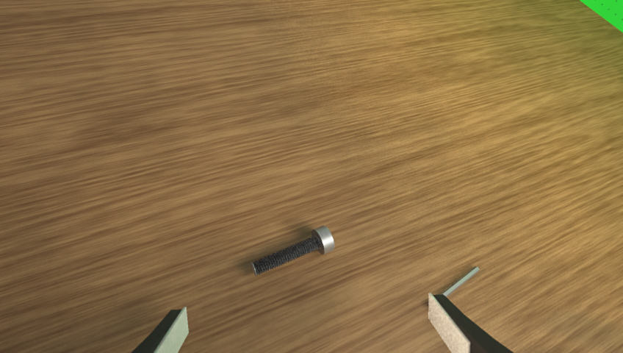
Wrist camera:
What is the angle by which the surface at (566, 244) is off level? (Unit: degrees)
0 degrees

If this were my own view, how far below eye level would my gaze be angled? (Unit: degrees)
56 degrees

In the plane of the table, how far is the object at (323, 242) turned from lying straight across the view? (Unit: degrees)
27 degrees

